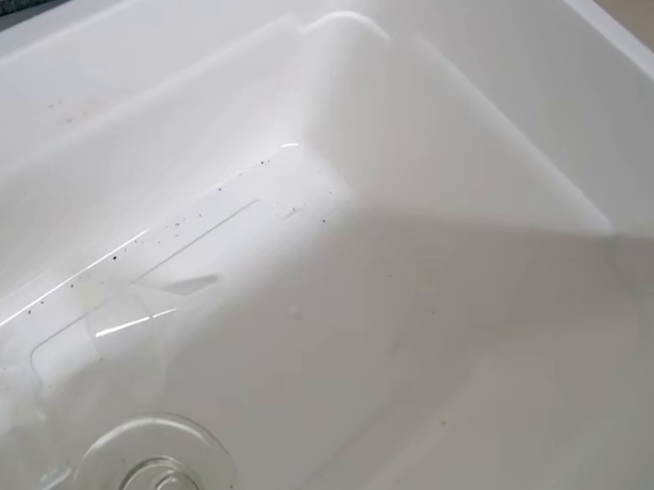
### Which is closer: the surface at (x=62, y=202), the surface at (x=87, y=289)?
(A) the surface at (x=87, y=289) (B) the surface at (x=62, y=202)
B

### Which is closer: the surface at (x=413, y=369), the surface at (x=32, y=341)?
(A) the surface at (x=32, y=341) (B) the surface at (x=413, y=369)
A

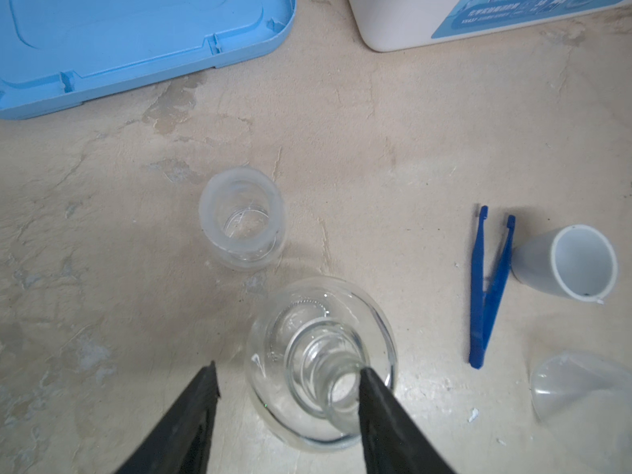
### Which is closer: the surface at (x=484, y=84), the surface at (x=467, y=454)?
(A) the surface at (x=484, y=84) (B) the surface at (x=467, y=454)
B

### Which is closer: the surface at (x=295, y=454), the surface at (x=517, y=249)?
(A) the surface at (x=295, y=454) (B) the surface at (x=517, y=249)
A

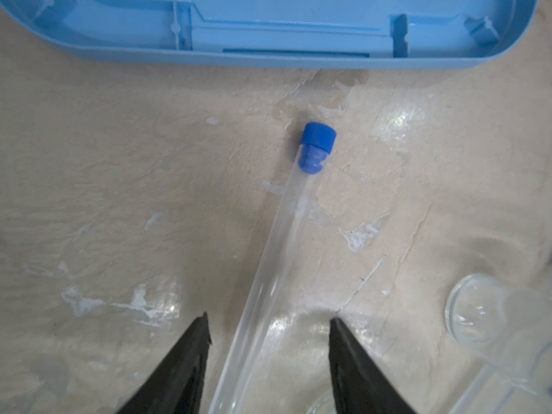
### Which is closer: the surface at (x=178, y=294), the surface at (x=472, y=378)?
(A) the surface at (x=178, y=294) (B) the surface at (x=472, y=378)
A

